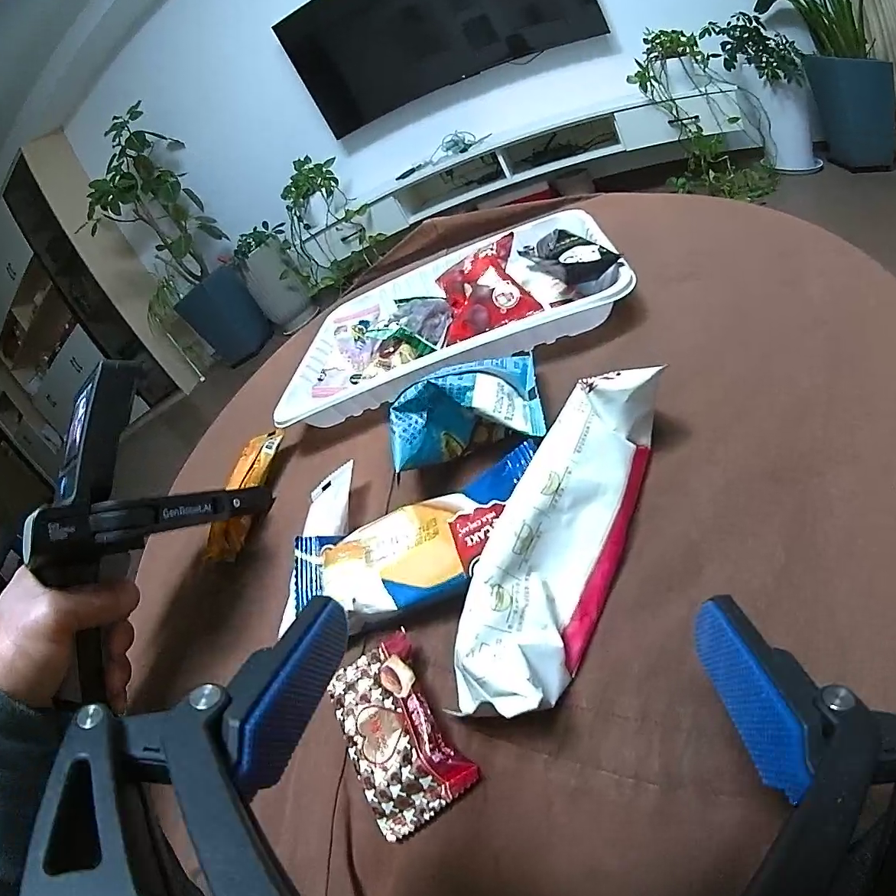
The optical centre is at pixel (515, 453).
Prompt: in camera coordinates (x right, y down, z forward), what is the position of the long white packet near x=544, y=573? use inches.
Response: (0.4, 1.5, 6.8)

